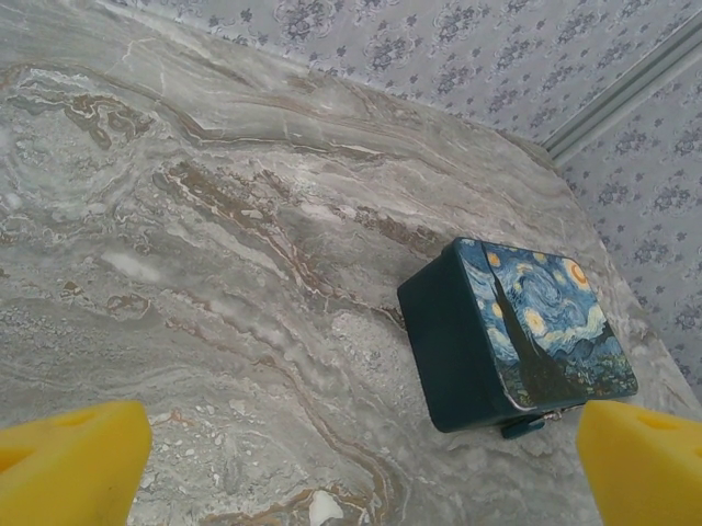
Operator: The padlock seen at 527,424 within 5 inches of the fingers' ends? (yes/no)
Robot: no
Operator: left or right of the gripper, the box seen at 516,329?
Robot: right
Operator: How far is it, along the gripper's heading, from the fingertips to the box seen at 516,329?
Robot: 18.5 centimetres
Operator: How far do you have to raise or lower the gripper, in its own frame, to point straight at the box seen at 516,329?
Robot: down: 10.0 centimetres
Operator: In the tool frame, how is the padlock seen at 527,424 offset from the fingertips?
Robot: right: 13.0 centimetres, then down: 18.5 centimetres, then forward: 17.9 centimetres
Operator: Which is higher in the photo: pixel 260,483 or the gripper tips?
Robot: the gripper tips
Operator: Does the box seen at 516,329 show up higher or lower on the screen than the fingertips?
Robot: higher
